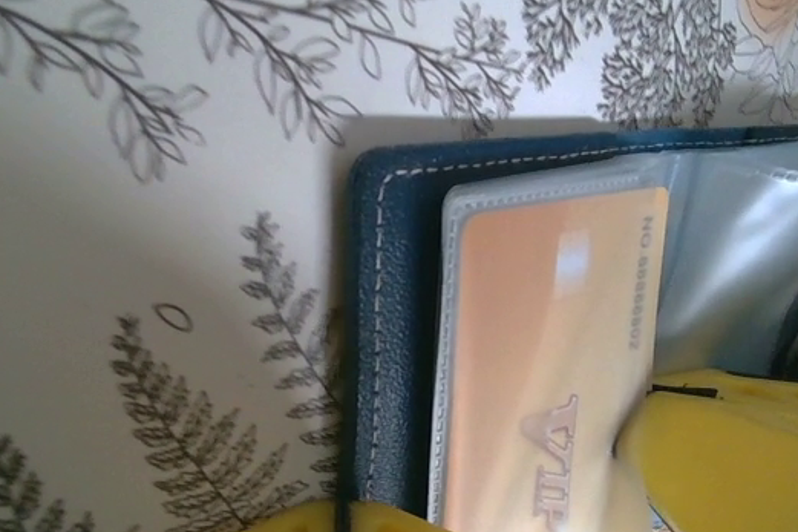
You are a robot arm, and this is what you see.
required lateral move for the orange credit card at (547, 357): right
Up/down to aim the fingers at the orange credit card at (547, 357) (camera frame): up
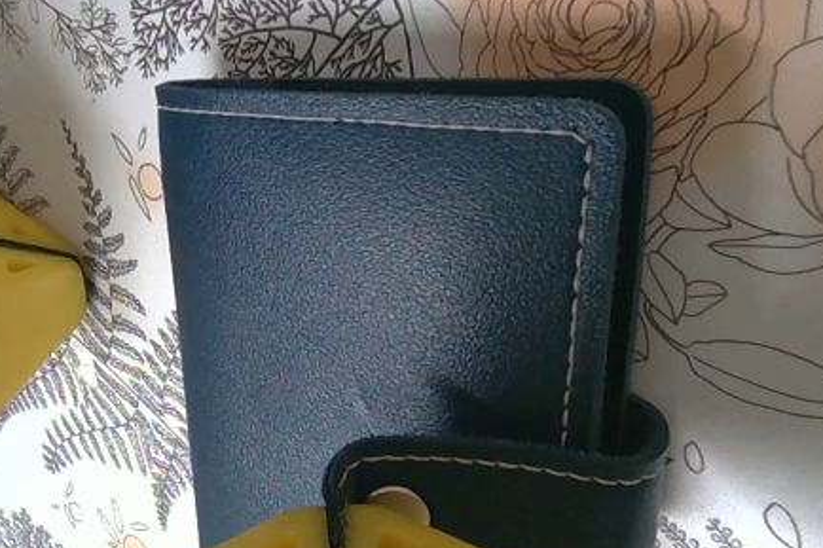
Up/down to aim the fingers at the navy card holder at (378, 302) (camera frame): up
